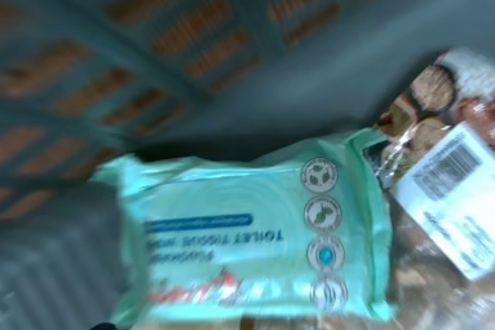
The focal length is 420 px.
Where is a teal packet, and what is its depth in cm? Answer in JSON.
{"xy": [256, 238], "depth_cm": 15.9}
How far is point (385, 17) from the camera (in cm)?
18.3
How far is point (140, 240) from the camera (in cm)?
17.4
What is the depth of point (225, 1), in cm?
12.3
